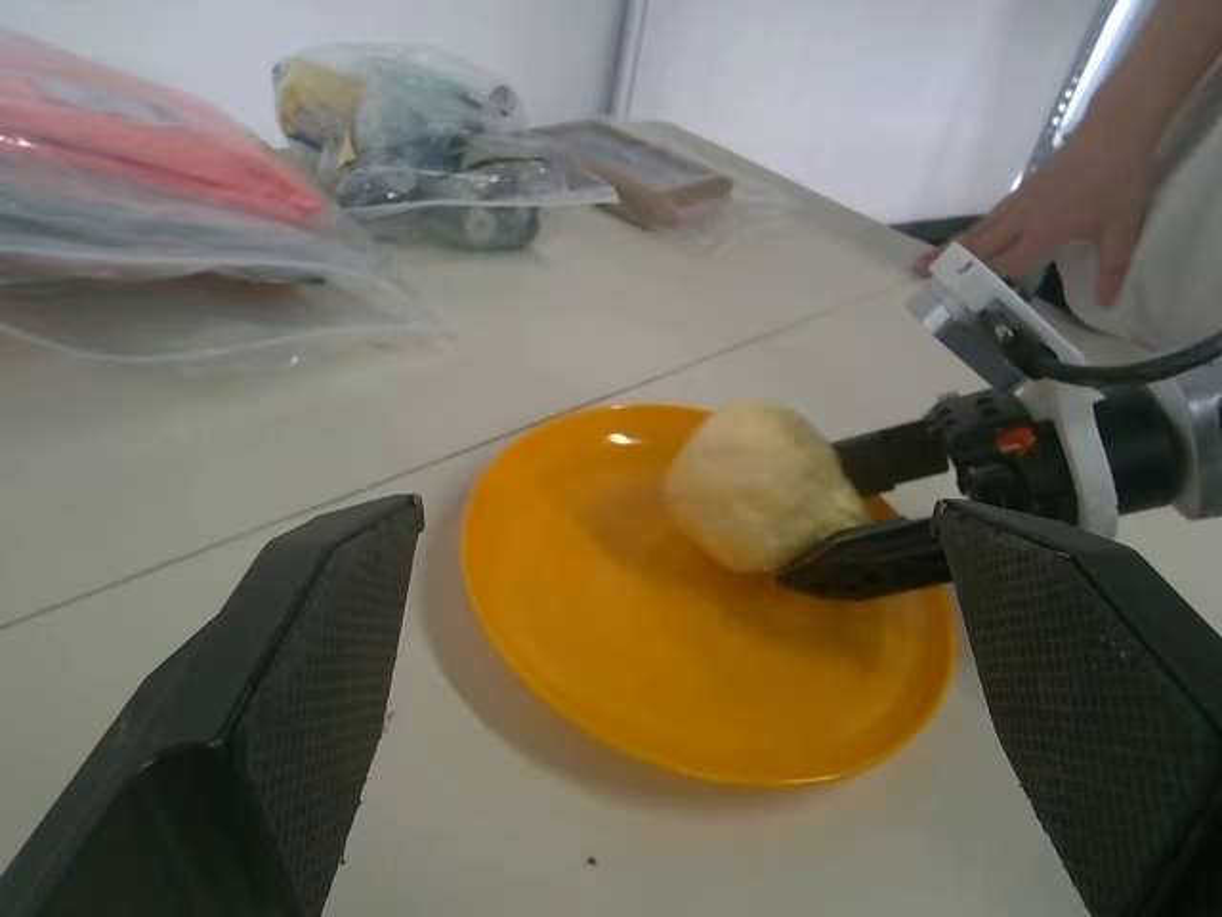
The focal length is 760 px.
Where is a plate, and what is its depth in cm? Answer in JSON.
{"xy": [611, 629], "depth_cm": 28.1}
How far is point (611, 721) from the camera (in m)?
0.248
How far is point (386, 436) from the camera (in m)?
0.359
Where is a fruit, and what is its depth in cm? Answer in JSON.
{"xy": [760, 484], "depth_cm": 29.7}
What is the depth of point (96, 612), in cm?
25.6
